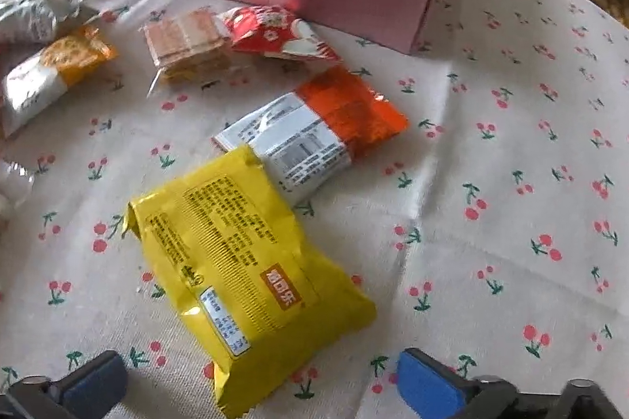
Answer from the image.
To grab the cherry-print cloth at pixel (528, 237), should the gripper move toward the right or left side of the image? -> right
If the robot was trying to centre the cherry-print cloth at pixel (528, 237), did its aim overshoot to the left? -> yes
